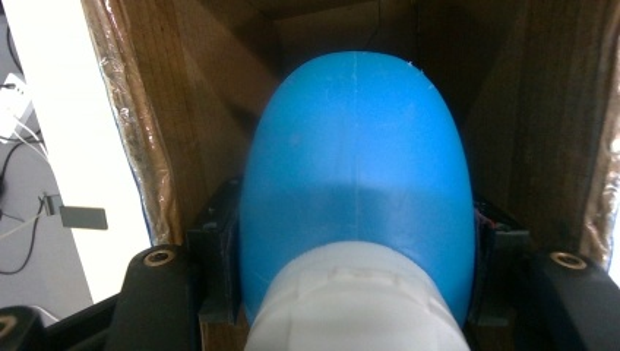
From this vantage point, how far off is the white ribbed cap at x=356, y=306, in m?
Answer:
0.054 m
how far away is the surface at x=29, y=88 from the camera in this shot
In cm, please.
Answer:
28.0 cm
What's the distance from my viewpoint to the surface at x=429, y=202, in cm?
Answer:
7.4 cm
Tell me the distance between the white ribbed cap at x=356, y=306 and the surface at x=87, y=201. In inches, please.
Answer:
13.8 in
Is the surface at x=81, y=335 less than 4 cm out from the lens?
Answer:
no
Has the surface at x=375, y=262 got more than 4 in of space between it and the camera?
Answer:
no
